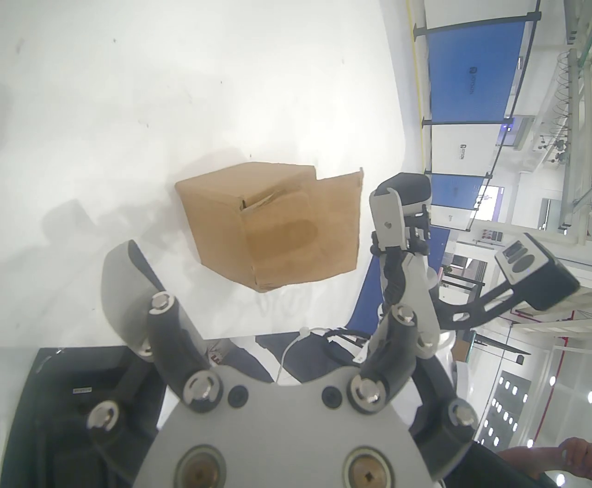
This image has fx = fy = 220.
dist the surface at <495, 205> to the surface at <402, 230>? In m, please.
roughly 6.37m
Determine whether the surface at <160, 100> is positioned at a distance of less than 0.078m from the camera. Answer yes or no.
no
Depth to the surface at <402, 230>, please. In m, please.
roughly 0.17m
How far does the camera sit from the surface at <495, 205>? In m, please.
roughly 4.63m
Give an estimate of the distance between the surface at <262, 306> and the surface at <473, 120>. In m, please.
roughly 4.32m
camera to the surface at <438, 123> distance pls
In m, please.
roughly 3.37m
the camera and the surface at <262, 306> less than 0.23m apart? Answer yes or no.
no
